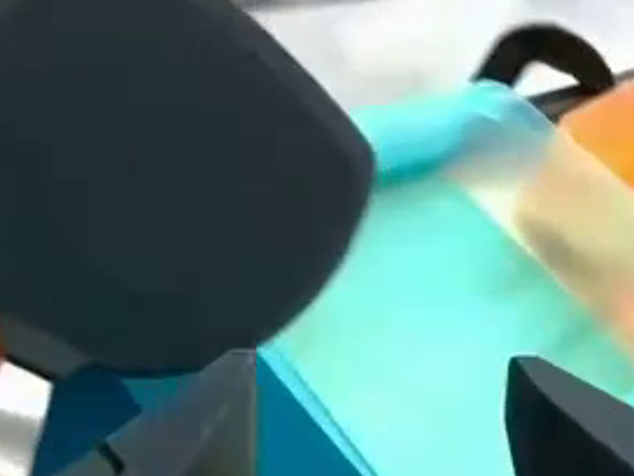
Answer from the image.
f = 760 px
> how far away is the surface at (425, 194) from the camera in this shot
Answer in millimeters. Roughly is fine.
450
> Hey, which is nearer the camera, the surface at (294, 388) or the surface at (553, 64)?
surface at (294, 388)
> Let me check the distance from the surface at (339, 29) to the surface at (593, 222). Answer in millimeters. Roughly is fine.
2108
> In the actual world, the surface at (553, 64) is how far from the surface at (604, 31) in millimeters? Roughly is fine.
2887
